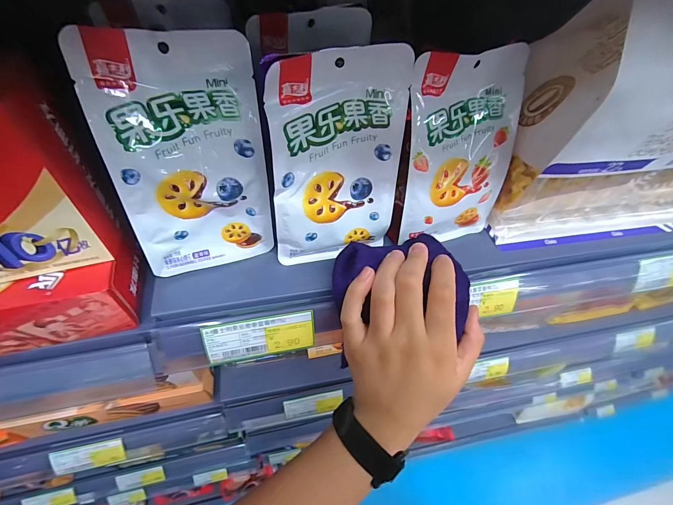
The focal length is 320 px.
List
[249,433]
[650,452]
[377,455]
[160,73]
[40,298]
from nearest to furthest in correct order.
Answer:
1. [160,73]
2. [40,298]
3. [377,455]
4. [249,433]
5. [650,452]

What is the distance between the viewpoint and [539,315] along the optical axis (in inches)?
20.05

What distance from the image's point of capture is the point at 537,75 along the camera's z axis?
0.262 m

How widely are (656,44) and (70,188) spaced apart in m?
0.349

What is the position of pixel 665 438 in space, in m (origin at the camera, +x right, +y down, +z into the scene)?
(1.411, 0.799, 1.394)

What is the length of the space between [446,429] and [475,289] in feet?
3.633

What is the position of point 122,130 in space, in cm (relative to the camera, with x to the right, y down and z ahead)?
(-12.4, -7.0, 18.8)

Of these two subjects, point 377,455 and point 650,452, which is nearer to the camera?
point 377,455

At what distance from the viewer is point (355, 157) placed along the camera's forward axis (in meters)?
0.234

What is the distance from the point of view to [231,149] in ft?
0.707

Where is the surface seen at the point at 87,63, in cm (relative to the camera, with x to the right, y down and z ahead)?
(-13.0, -9.8, 16.9)

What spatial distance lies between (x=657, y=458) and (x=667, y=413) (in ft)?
0.653

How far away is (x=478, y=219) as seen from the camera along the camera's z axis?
303 mm

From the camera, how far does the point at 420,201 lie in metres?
0.261

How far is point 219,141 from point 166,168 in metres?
0.038

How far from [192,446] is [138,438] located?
103 mm

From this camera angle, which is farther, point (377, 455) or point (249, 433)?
point (249, 433)

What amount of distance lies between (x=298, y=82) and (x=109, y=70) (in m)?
0.102

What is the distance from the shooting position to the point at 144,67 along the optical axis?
0.182m

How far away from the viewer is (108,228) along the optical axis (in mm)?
228

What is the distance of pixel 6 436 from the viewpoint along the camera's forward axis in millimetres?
398

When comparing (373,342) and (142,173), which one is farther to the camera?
(373,342)

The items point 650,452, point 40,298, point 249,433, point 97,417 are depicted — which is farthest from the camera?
point 650,452
